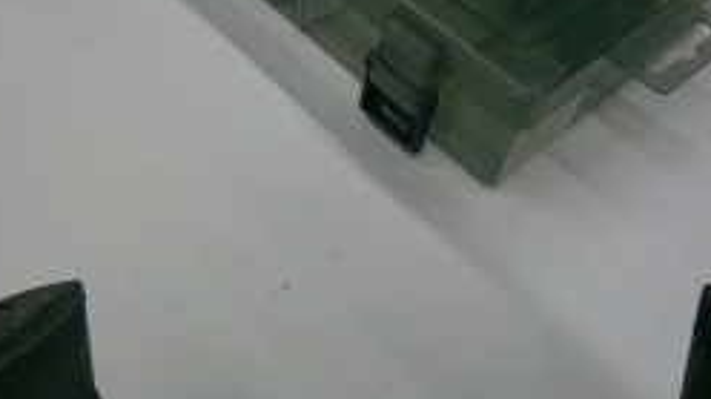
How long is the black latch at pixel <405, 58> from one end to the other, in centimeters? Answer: 3.8
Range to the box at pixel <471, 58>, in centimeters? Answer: 16.9
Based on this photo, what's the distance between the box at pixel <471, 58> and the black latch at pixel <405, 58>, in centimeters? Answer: 2.2
